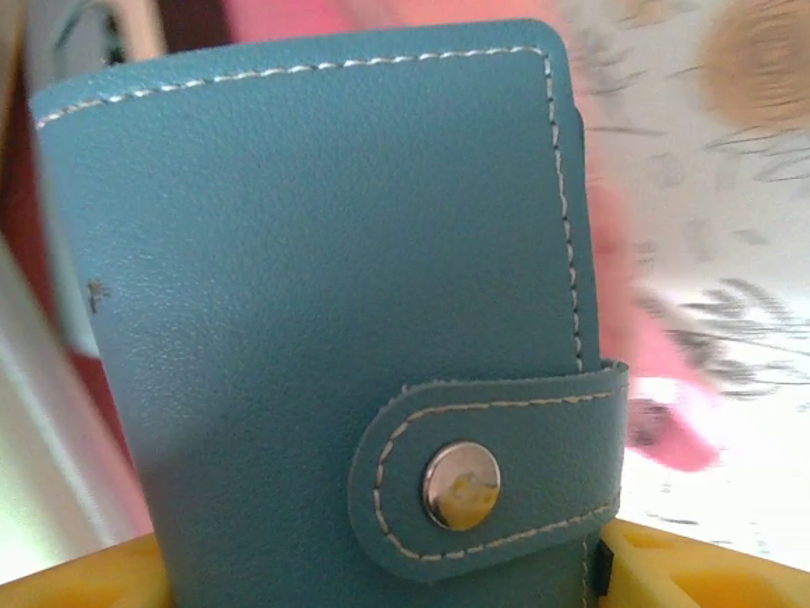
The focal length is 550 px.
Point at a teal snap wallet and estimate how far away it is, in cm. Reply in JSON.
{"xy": [320, 280], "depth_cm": 5.8}
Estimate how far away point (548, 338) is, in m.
0.064
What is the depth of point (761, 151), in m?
0.163
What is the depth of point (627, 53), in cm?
17.3
